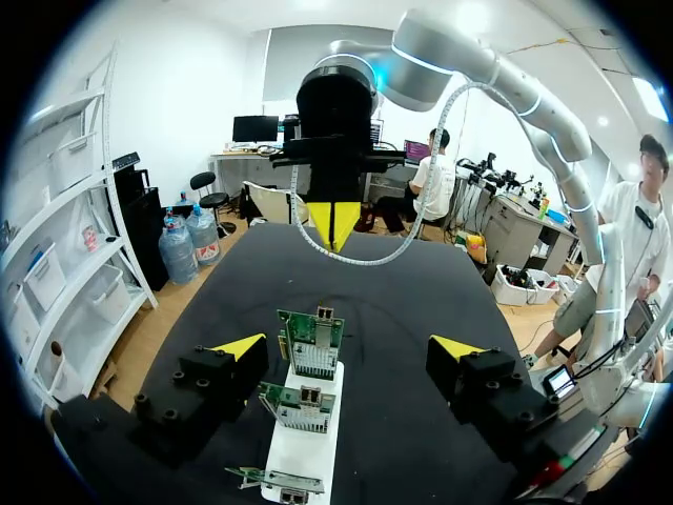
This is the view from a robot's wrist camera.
[request] What's the camera depth reading for the surface at (435,225)? Tell me briefly.
[reply] Looks like 247.6 centimetres.
[request] Could you check if the surface at (216,124) is closer to the camera than 80 centimetres?
[reply] no
[request] In the actual world, the surface at (216,124) is how far from the surface at (206,345)? Tell me briefly.
[reply] Somewhere around 281.2 centimetres.
[request] what is distance of the surface at (206,345) to the camera
Tell me briefly.
[reply] 29.1 centimetres or so.
[request] Give the depth of the surface at (510,184) relative to the camera. Tell me briefly.
[reply] Around 157.6 centimetres.
[request] Need to know if the surface at (415,76) is further from the camera than the surface at (181,339).
[reply] no
[request] Distance of the surface at (428,377) from camera < 50 centimetres?
[reply] yes
[request] Straight-line distance, the surface at (435,225) to the surface at (415,76)? Tell me briefly.
[reply] Roughly 246.6 centimetres.
